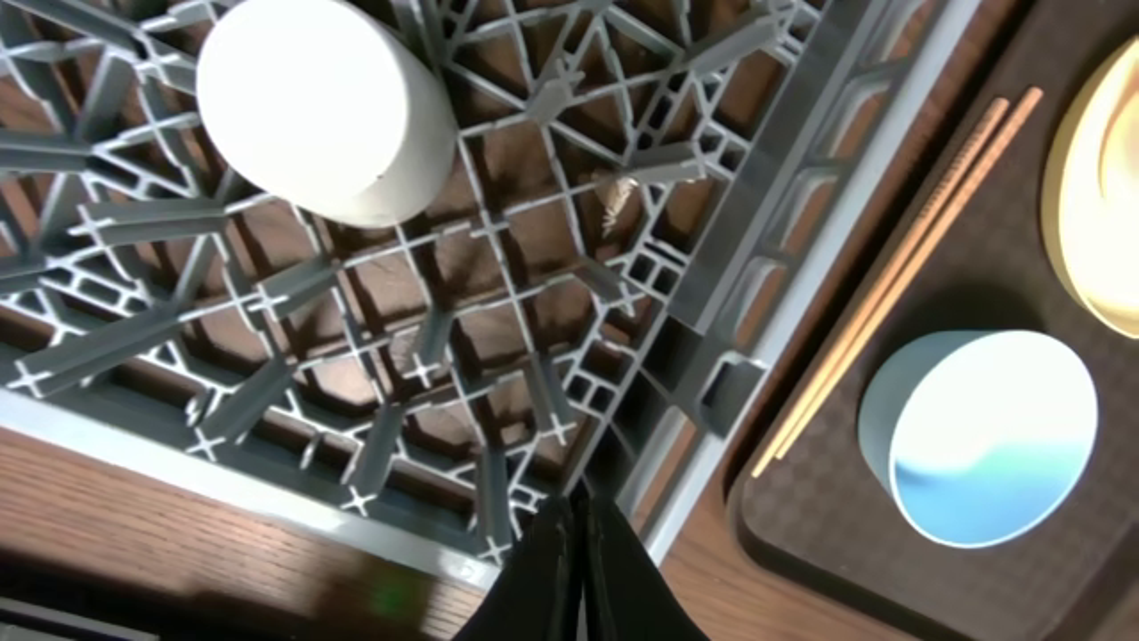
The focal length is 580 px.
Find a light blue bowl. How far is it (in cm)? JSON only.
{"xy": [979, 412], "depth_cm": 33.9}
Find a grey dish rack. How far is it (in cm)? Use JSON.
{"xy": [792, 170], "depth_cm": 24.2}
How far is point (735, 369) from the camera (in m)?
0.23
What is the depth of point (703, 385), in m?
0.23
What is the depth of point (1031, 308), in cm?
34.0
